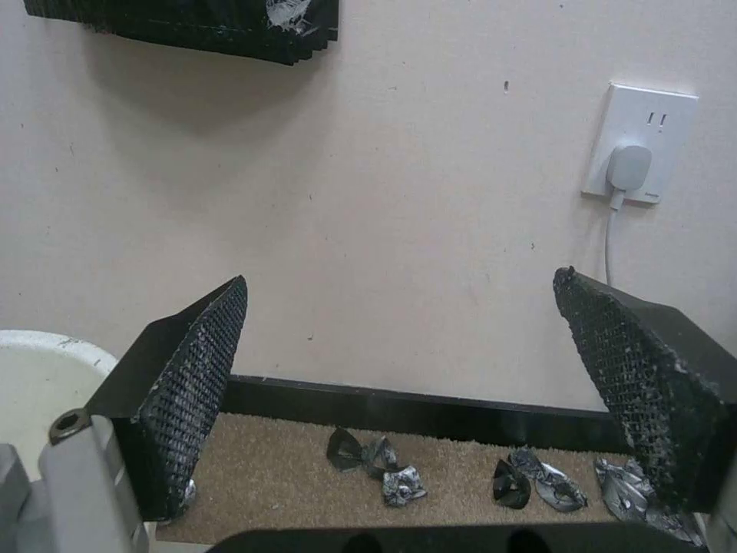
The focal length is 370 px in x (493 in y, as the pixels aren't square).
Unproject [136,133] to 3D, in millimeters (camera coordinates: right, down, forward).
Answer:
(-269, -123, 426)

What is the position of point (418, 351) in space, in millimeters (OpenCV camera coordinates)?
(68, 80, 527)

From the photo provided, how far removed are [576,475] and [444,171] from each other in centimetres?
37.8

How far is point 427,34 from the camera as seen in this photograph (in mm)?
375

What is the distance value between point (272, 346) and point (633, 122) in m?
0.486

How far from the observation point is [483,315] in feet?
1.642

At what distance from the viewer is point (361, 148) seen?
423 millimetres

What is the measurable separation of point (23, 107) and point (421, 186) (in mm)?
456

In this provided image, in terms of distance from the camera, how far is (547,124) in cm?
40.3

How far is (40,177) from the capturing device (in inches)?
17.72

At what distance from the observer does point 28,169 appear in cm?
44.6

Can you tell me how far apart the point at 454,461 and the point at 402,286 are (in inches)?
8.28

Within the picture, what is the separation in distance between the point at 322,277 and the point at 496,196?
0.229 m

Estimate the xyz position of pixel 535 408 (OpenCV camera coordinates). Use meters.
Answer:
(0.240, 0.145, 0.540)

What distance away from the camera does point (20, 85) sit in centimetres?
41.0

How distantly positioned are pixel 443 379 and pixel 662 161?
1.079ft

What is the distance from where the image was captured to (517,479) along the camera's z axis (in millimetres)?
517

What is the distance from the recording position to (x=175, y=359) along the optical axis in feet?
0.291

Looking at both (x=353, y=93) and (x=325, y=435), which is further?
(x=325, y=435)
